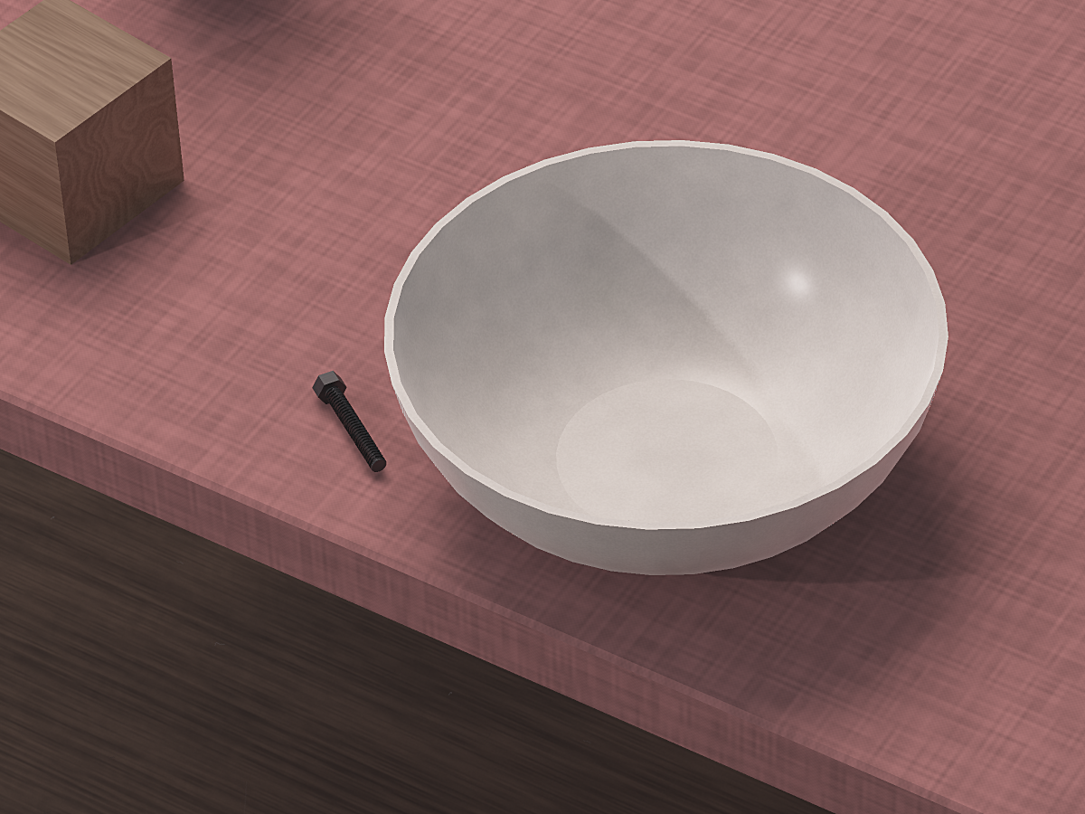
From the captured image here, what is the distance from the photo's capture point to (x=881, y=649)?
155.5 cm

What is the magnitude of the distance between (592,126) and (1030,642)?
293mm

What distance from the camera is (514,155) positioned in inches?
68.17

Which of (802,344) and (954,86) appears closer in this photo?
(802,344)

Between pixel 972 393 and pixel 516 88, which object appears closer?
pixel 972 393

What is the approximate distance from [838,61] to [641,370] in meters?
0.182

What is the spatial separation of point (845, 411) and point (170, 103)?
0.271 m

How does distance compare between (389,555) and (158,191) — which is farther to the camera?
(158,191)

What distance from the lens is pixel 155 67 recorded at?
5.521 ft

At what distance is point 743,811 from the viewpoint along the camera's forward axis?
239.2 cm

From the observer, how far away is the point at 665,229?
164.9 centimetres

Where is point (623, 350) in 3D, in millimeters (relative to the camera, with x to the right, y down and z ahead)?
(28, -19, 1648)

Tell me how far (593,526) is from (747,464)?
114 millimetres

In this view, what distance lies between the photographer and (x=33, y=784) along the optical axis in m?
2.417

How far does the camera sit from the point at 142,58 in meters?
1.686

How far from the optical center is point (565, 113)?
1747mm

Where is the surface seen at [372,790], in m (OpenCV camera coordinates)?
(-0.085, 0.192, 2.408)
